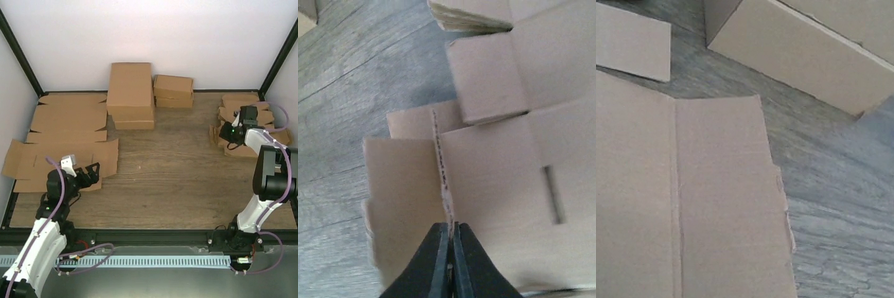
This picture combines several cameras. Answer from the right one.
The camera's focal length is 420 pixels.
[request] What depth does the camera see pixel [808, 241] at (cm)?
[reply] 28.7 cm
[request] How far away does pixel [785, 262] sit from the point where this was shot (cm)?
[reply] 21.4 cm
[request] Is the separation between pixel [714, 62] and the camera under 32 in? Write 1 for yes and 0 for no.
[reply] 1
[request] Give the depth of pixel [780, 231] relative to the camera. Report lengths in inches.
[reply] 8.8 in
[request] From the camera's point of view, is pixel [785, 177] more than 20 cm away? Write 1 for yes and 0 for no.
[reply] 1
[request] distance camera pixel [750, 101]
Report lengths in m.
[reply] 0.284 m
